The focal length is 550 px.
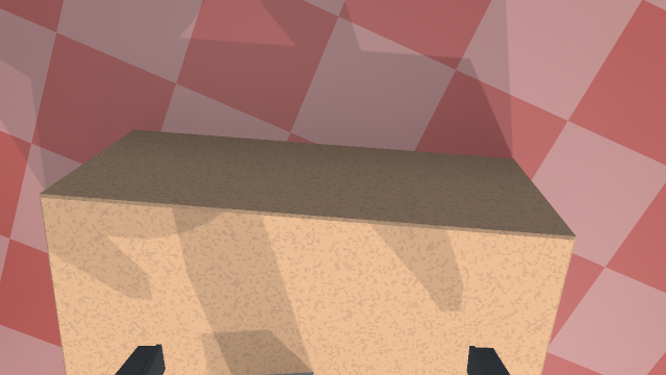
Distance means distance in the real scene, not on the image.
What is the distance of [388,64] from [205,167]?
79 millimetres

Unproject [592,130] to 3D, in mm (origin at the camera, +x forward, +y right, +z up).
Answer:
(214, 101, 22)

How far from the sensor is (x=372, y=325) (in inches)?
6.59

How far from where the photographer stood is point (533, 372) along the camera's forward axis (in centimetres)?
17.1

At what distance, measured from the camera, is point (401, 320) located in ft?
0.55

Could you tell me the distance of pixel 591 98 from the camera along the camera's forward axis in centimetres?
20.9

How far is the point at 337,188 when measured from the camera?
0.18 m

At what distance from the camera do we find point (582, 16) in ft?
0.65

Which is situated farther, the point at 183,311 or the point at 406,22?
the point at 406,22

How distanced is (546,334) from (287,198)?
0.291 ft

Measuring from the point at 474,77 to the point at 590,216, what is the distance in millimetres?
78

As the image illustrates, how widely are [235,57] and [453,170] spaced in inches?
3.66

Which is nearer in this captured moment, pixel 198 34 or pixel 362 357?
pixel 362 357

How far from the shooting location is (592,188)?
222mm

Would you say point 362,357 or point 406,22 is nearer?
point 362,357

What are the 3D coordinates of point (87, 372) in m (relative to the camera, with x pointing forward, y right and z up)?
(0.180, -0.081, -0.061)

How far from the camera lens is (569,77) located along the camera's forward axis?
20.7 cm
